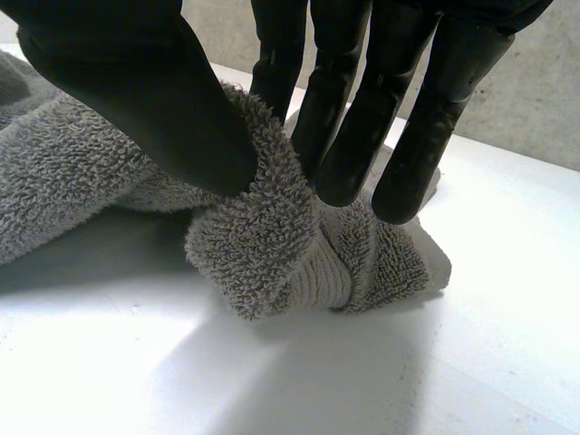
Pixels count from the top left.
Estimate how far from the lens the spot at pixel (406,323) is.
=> 18.5 cm.
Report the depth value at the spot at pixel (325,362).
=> 15.8 cm.
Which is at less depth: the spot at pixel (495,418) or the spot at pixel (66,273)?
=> The spot at pixel (495,418).
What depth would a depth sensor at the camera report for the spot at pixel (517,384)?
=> 16.5 cm.
